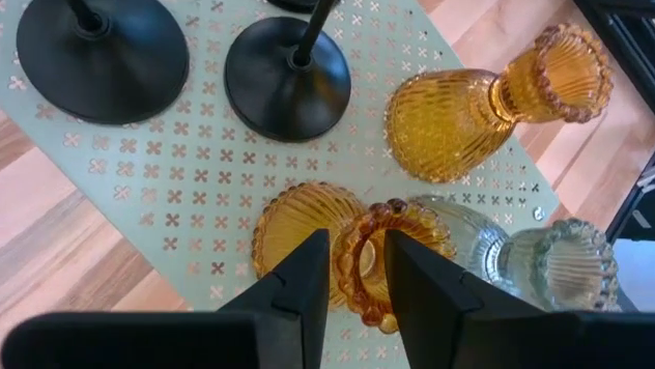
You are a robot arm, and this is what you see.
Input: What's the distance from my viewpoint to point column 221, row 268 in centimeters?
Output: 17.2 centimeters
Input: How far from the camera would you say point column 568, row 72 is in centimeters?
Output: 13.7 centimeters
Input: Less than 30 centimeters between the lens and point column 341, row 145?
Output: yes
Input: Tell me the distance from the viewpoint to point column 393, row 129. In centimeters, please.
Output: 20.6 centimeters
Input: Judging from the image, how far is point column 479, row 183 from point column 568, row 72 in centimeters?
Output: 10.4 centimeters
